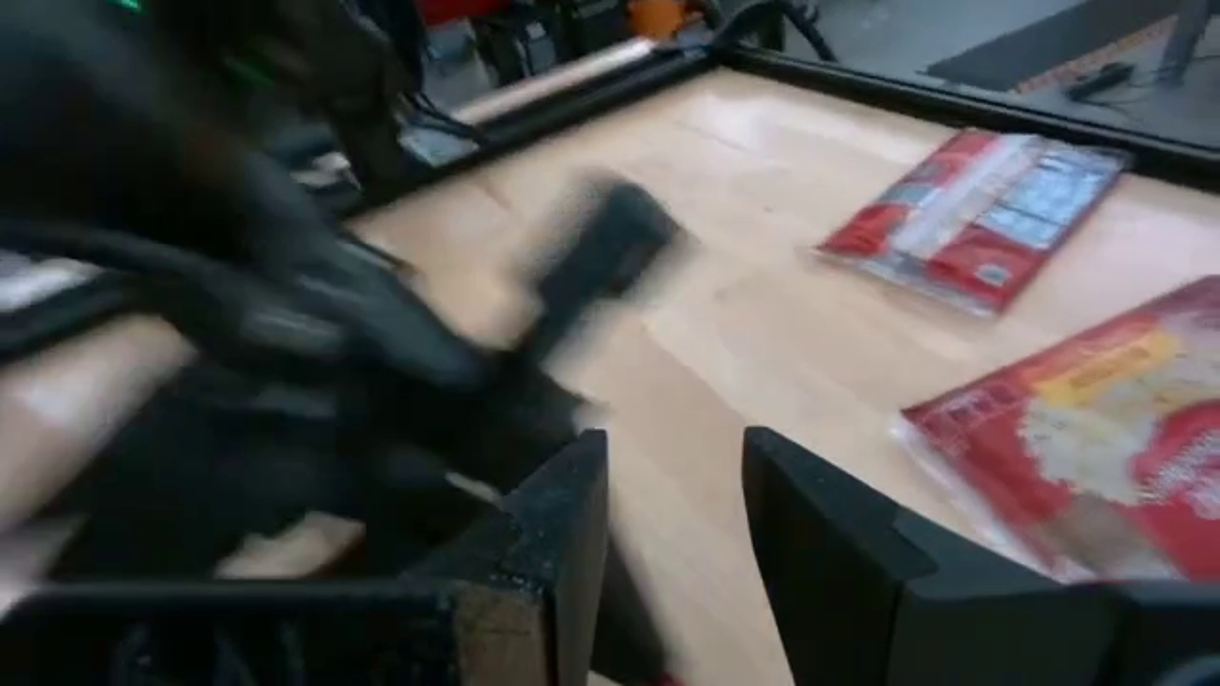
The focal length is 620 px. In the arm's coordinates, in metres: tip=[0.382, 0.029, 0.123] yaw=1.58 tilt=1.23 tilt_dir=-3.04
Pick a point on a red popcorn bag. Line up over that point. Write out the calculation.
Red popcorn bag: at (967, 225)
Where the gripper would land: below the image
Offset right in the image ≈ 0.158 m
Offset up in the image ≈ 0.232 m
Image right, in the arm's axes = (cos(yaw), sin(yaw)) = (cos(1.58), sin(1.58)) = (-0.009, 1.000)
Image up, in the arm's axes = (-sin(yaw), cos(yaw)) = (-1.000, -0.009)
Move = offset right × image right + offset up × image up = 0.158 × (-0.009, 1.000) + 0.232 × (-1.000, -0.009) = (-0.233, 0.156) m
New position = tip + move = (0.382, 0.029) + (-0.233, 0.156) = (0.149, 0.185) m
Distance to move = √((-0.233)² + 0.156²) = 0.280 m
Lined up before the move (within 0.02 m)? 0.280 ≥ 0.02, so no
